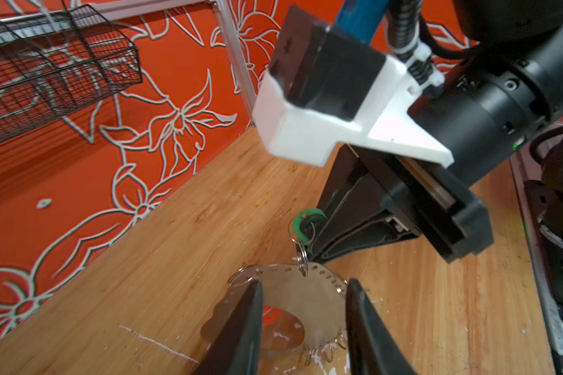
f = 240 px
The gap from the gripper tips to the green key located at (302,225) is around 6.1cm.
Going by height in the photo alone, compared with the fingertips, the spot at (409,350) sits lower.
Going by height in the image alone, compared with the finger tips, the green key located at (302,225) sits higher.
